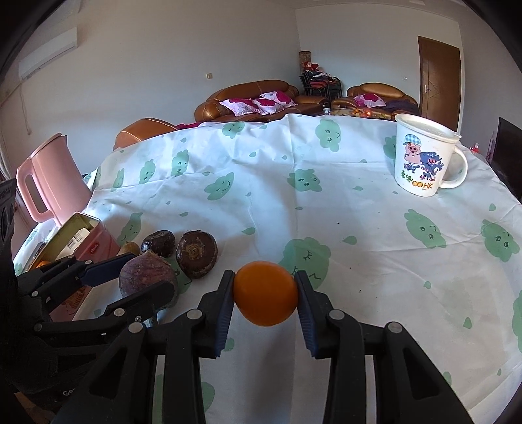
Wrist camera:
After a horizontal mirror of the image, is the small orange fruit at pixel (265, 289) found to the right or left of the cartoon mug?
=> right
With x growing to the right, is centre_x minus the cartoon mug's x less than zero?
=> yes
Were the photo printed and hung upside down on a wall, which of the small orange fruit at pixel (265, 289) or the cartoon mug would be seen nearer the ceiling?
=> the small orange fruit
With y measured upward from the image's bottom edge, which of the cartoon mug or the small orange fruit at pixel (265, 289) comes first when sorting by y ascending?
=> the small orange fruit
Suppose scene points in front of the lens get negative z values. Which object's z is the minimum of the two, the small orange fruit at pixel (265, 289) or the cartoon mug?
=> the cartoon mug
